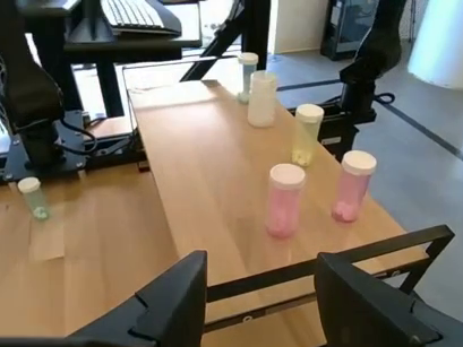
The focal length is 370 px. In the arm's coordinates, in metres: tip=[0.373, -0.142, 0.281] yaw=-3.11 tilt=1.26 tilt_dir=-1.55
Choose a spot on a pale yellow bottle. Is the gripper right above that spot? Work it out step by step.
Pale yellow bottle: at (307, 129)
Spot straight below the gripper: below the image
Gap right in the image ~ 0.068 m
Gap up in the image ~ 0.262 m
Image right, in the arm's axes = (cos(yaw), sin(yaw)) = (cos(-3.11), sin(-3.11)) = (-1.000, -0.032)
Image up, in the arm's axes = (-sin(yaw), cos(yaw)) = (0.032, -1.000)
Move = gap right * image right + gap up * image up = 0.068 * (-1.000, -0.032) + 0.262 * (0.032, -1.000) = (-0.060, -0.264) m
Goal = tip + move = (0.373, -0.142) + (-0.060, -0.264) = (0.313, -0.406) m
Distance to move = sqrt((-0.060)**2 + (-0.264)**2) = 0.271 m
Lined up (within 0.02 m)? 0.271 >= 0.02, so no
